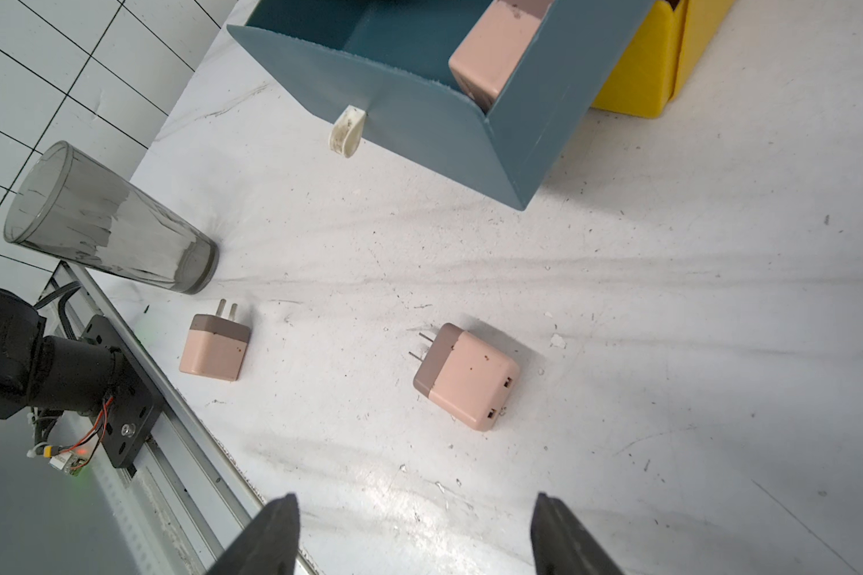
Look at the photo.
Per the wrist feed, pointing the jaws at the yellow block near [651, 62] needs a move up.
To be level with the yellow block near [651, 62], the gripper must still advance 16.6 cm.
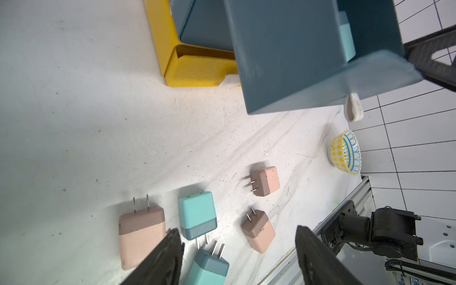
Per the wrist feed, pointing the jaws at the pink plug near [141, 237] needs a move down.
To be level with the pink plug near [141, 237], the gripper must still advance 4.6 cm.
